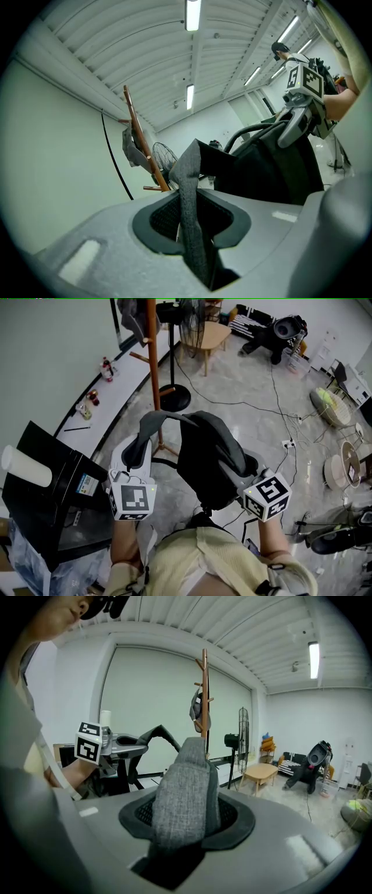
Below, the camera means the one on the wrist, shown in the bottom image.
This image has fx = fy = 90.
Query: Which one is closer to the lens, the coat rack at 204,695 or the surface at 162,713, in this image?
Result: The coat rack at 204,695
Query: Which one is closer to the lens, the surface at 262,736 or the surface at 262,769, in this image?
Result: The surface at 262,769
Query: Which one is closer to the lens, the surface at 190,705 or the surface at 232,719, in this image?
Result: The surface at 190,705
Query: Which one is closer to the lens, the surface at 196,668 or the surface at 120,713, in this image?
Result: The surface at 120,713
Query: How far do you reckon the surface at 190,705 is from the coat rack at 204,695?
Result: 0.99 m
